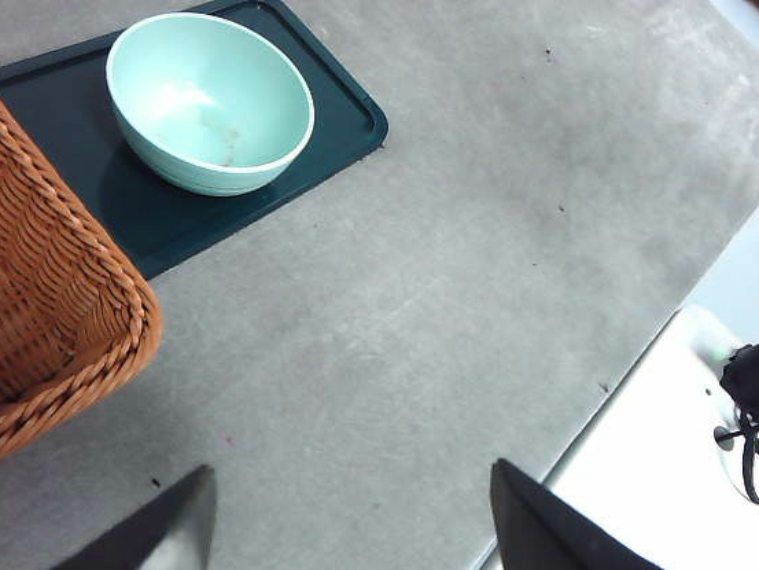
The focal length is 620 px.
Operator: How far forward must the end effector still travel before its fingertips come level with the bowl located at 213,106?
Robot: about 35 centimeters
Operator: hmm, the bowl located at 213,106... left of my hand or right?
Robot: left
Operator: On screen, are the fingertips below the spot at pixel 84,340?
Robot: yes
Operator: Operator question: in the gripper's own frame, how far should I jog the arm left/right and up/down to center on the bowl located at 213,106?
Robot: left 10 centimeters, up 6 centimeters
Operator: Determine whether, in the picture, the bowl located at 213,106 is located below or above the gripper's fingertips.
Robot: above
